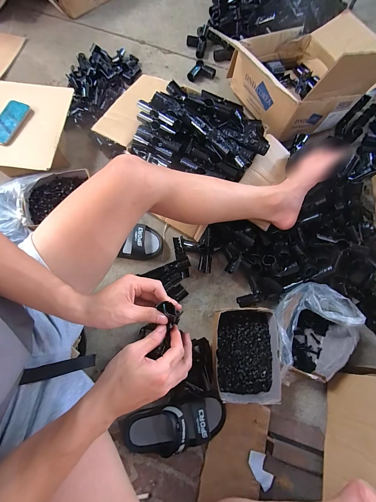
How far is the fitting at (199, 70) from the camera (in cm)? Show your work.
Edge pixels: (187, 73), (215, 73)
Physical size ≈ 10.7 cm
Size in pixels = 215 - 187 = 28 px
Focal length ≈ 230 px
Depth = focal length × physical size / size in pixels = 230 × 10.7 / 28 = 87.9 cm
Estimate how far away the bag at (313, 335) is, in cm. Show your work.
Edge pixels: (319, 283), (319, 382)
Physical size ≈ 25.2 cm
Size in pixels = 382 - 283 = 99 px
Depth = focal length × physical size / size in pixels = 230 × 25.2 / 99 = 58.5 cm
